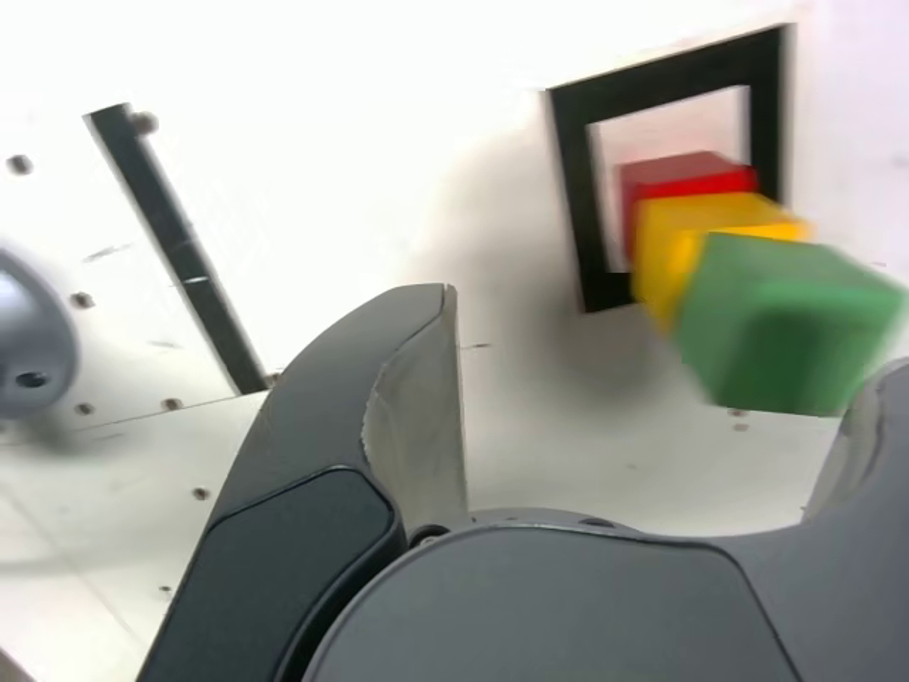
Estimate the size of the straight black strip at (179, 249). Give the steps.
Actual span ~ 14.9 cm
Edges: (105, 109), (255, 391)
Span in the image = sqrt((255 - 105)**2 + (391 - 109)**2) = 319 px
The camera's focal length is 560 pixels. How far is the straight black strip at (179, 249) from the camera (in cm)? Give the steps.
Depth = focal length * actual span / span in the image = 560 * 14.9 / 319 = 26.2 cm
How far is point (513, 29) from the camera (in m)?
0.22
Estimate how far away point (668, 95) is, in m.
0.23
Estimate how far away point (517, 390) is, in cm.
29.9
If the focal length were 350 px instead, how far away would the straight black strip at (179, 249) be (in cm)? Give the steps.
Depth = focal length * actual span / span in the image = 350 * 14.9 / 319 = 16.3 cm
